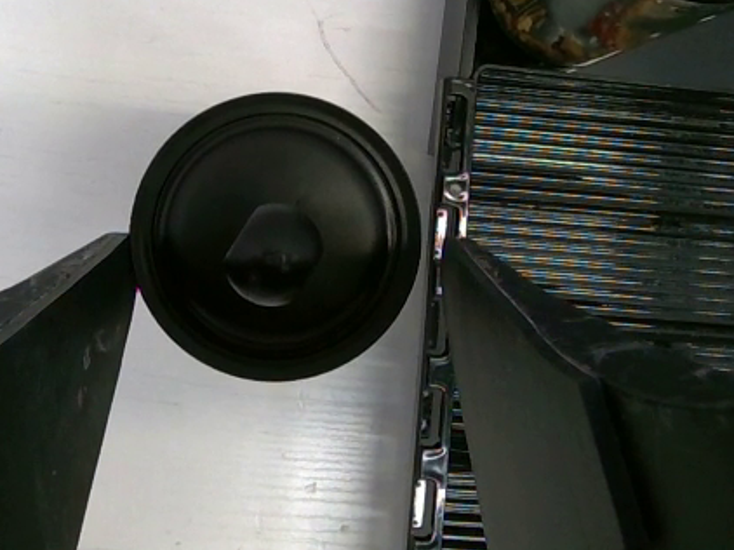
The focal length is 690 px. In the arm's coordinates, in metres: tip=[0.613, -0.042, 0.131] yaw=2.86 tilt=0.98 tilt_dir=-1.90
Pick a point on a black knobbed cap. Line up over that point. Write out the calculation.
Black knobbed cap: at (275, 235)
Where the gripper would land: (285, 252)
Error right in the picture: about -0.002 m
Error up in the picture: about 0.004 m
Picture right, in the arm's axes = (cos(yaw), sin(yaw)) = (cos(2.86), sin(2.86)) = (-0.961, 0.278)
Picture up, in the arm's axes = (-sin(yaw), cos(yaw)) = (-0.278, -0.961)
Move = error right * picture right + error up * picture up = -0.002 * (-0.961, 0.278) + 0.004 * (-0.278, -0.961) = (0.001, -0.004) m
New position = tip + move = (0.613, -0.042) + (0.001, -0.004) = (0.614, -0.046) m
Length of the move = sqrt(0.001^2 + (-0.004)^2) = 0.004 m
Lined up before the move (within 0.02 m)? 0.004 < 0.02, so yes
